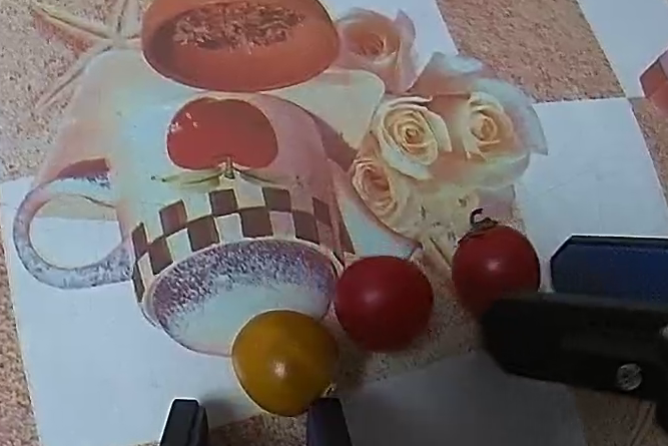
From where the picture was taken, the yellow cherry tomato at column 283, row 362 is about twelve centimetres away.
The true width of the yellow cherry tomato at column 283, row 362 is two centimetres.
The physical width of the red cherry tomato at column 384, row 303 comes out to two centimetres.
